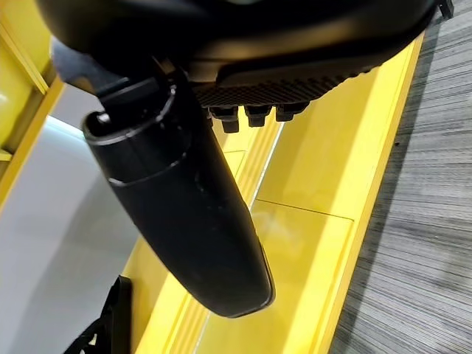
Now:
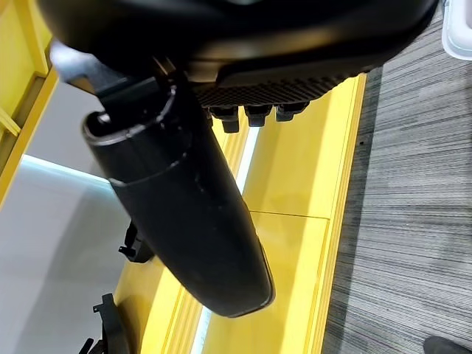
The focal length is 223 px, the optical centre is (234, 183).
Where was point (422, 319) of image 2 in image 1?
[439, 338]
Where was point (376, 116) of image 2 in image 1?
[417, 117]
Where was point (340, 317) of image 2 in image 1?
[349, 322]
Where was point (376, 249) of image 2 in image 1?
[398, 258]
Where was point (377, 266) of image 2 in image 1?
[397, 276]
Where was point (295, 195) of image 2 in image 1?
[318, 191]
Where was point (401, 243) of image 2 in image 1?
[427, 256]
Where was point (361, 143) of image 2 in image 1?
[397, 144]
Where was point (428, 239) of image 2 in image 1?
[458, 255]
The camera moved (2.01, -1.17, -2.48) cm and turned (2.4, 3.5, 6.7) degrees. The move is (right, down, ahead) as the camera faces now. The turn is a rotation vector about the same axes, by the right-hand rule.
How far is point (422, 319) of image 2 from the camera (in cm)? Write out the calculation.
In image 1: (439, 338)
Lens distortion: too large to triangulate
Depth by eye ≈ 54.6 cm
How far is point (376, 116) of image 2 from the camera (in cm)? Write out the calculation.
In image 1: (417, 117)
Lens distortion: small
With the camera's turn undone = (417, 117) rotated by (-2.4, -3.5, -6.7) degrees = (385, 111)
Parallax in x = 385 - 376 = 9 px, too small to triangulate
Depth by eye ≈ 83.5 cm
